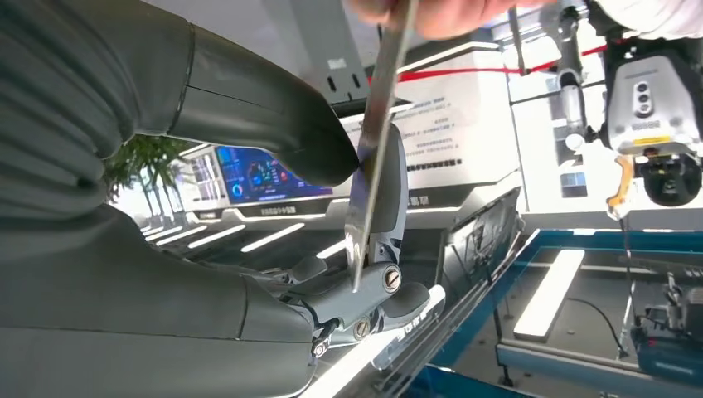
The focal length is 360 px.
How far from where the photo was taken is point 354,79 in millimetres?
1281
